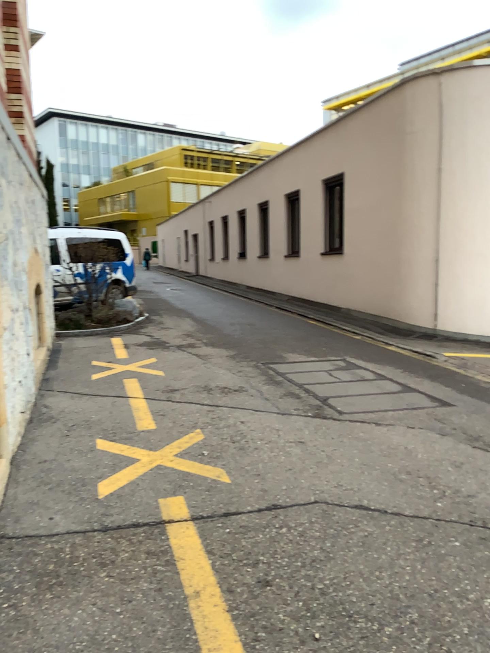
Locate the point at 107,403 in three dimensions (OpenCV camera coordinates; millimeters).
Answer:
(-1238, 758, 4875)

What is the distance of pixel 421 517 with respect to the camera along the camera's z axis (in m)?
2.93

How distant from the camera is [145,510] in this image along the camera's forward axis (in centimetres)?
295

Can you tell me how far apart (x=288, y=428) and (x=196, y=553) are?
1.91 meters

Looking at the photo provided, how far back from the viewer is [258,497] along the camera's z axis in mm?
3156

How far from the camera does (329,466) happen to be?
3615 mm

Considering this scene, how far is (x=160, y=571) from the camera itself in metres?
2.42

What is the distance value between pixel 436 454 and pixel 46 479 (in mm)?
2656

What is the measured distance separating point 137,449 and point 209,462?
54 cm

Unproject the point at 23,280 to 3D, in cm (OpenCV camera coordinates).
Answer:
(-174, -31, 424)

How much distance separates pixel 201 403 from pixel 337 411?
1.23 metres

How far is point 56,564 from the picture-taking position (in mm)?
2453

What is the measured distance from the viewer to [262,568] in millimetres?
2453

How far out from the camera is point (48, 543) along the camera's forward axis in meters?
2.61

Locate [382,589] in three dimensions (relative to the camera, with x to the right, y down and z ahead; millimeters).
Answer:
(597, 1160, 2314)

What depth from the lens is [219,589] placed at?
2.30 meters

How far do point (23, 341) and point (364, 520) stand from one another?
278cm
